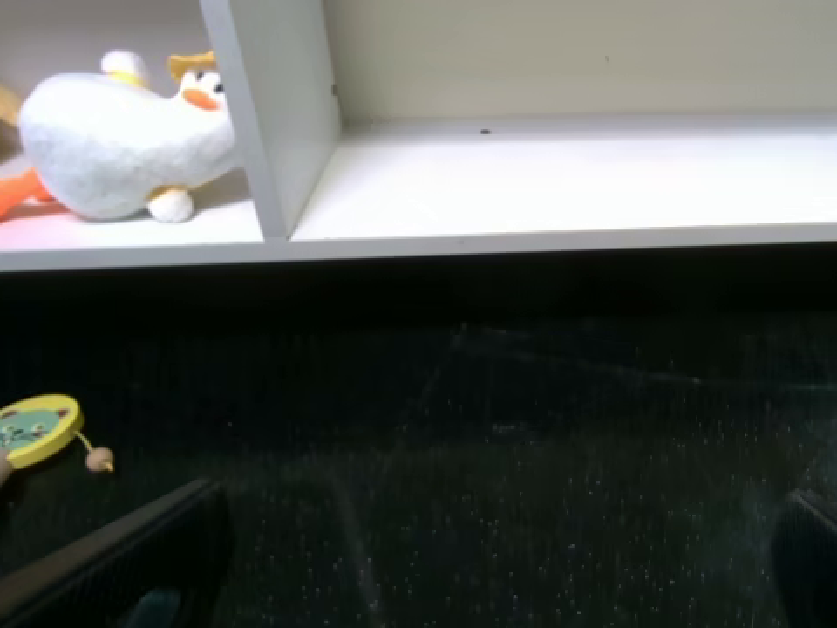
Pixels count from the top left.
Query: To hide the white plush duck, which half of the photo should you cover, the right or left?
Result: left
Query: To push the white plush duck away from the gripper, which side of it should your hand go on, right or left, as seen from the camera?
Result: right
